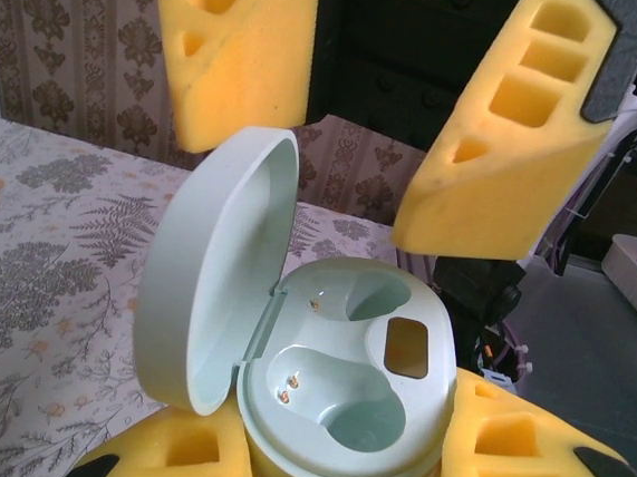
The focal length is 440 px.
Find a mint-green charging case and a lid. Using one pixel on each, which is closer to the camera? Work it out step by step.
Mint-green charging case: pixel (336, 352), depth: about 8.1 cm
Lid: pixel (222, 211), depth: about 6.0 cm
Compare the depths: 6.0 < 8.1
Answer: lid
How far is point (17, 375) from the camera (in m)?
0.353
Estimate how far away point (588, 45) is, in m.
0.082
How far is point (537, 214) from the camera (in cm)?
8.1
